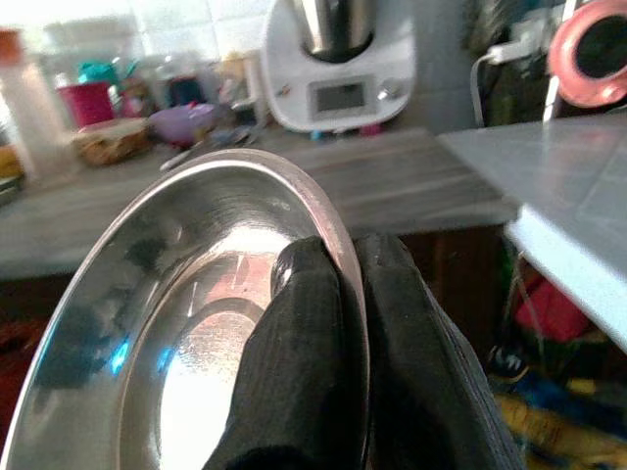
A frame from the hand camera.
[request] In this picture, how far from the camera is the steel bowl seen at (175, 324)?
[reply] 172mm
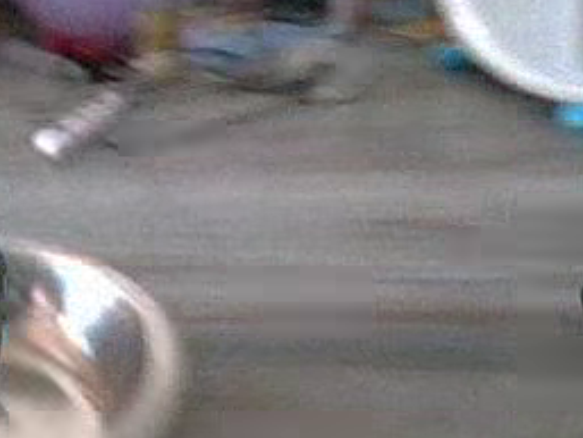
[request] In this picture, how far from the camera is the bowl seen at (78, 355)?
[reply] 251mm
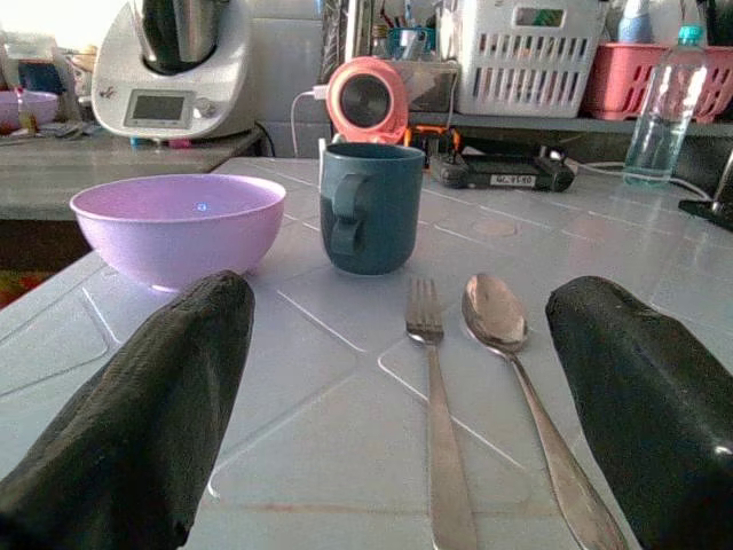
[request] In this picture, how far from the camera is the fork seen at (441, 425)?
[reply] 213mm
